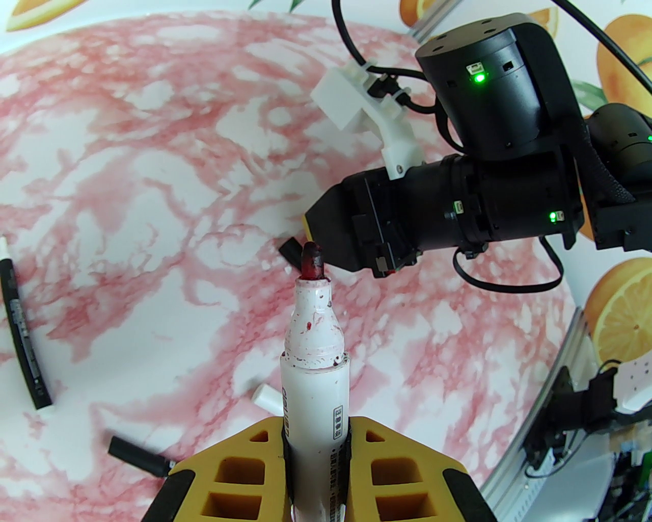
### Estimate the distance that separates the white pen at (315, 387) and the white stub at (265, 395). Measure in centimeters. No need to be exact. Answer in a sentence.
As the crow flies, the white pen at (315, 387) to the white stub at (265, 395) is 17 cm.

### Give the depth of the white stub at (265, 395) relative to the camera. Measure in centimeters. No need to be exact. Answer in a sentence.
The white stub at (265, 395) lies at roughly 22 cm from the camera.

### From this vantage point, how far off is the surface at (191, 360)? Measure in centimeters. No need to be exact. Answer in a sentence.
From the lens, the surface at (191, 360) is about 22 cm away.

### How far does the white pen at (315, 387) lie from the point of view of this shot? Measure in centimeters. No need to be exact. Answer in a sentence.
In camera coordinates, the white pen at (315, 387) has a depth of 7 cm.

